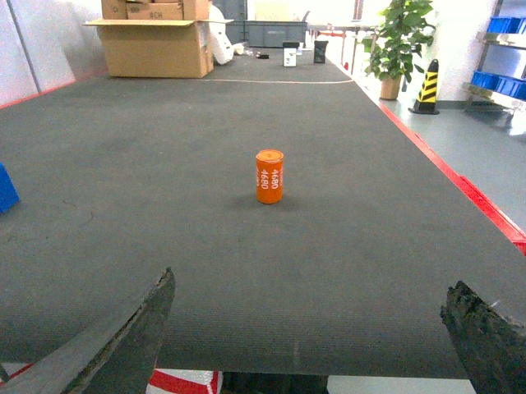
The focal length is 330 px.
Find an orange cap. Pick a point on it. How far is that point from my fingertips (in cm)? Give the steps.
Where the fingertips would meet: at (294, 278), depth ≈ 10.1 cm
Orange cap: at (269, 176), depth ≈ 52.8 cm
Forward = object depth - fingertip depth = 52.8 - 10.1 = 42.7 cm
Right of the fingertips ≈ -0.2 cm
Down from the fingertips ≈ -6.8 cm
Straight-line distance = √(forward² + right² + down²) = √(42.7² + (-0.2)² + (-6.8)²) = 43.2 cm
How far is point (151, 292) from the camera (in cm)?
8.4
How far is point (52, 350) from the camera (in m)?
0.356
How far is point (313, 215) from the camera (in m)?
0.529
